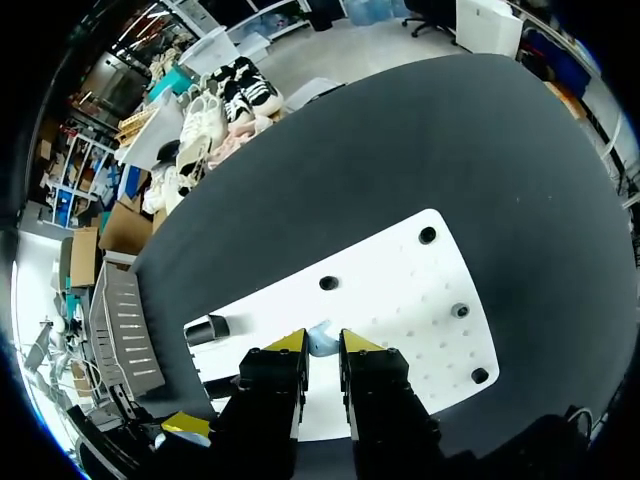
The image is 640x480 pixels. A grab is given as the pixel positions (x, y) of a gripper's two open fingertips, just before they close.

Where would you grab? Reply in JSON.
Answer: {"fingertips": [[214, 308], [245, 340]]}

